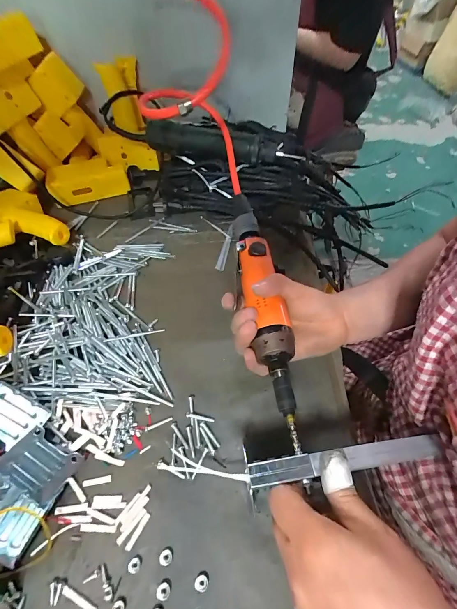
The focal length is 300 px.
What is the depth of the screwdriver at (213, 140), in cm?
47.7
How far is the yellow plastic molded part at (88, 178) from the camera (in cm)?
50.2
